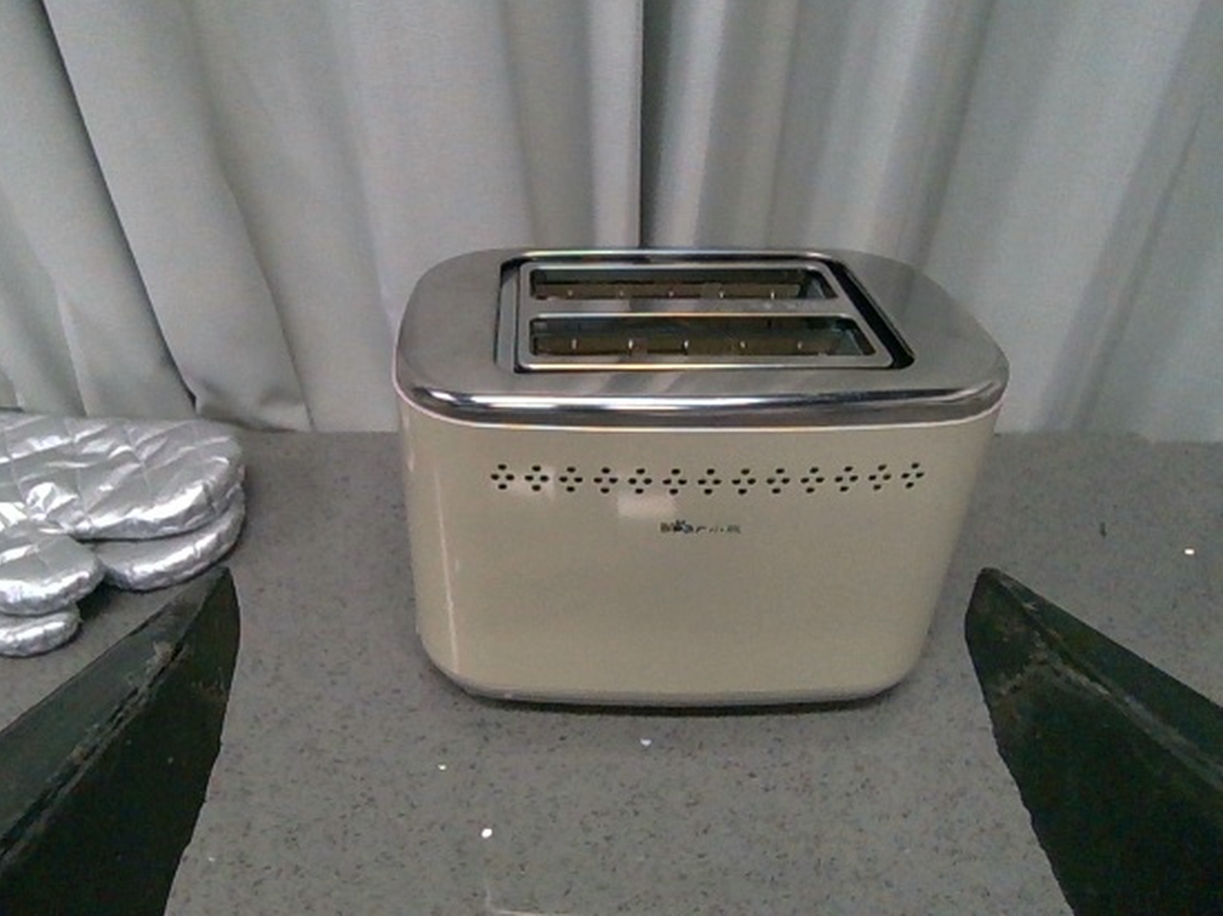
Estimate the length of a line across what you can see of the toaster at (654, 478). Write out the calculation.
Actual size ~ 23.2 cm
Opposite edges: (405, 478), (977, 478)
Apparent size = 977 - 405 = 572 px
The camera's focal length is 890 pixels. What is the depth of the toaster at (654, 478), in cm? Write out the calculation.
Distance = focal length * actual size / apparent size = 890 * 23.2 / 572 = 36.1 cm
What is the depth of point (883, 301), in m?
0.394
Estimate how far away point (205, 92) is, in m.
0.528
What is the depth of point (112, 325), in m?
0.580
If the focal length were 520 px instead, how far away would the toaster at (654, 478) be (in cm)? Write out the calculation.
Distance = focal length * actual size / apparent size = 520 * 23.2 / 572 = 21.1 cm
